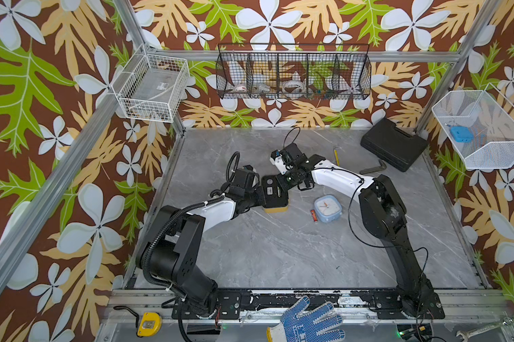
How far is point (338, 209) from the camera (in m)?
0.93
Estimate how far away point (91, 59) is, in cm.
69.4
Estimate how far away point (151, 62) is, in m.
0.94
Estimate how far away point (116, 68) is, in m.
0.80
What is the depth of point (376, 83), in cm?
106.9
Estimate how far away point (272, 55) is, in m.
0.93
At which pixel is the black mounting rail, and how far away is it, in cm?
(355, 303), 76.9 cm
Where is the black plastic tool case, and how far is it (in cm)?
(401, 148), 110.4 cm
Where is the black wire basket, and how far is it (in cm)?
(281, 70), 98.4 cm
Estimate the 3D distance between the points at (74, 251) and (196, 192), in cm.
41.8
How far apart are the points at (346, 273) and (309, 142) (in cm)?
58.7
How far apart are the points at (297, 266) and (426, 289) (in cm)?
37.5
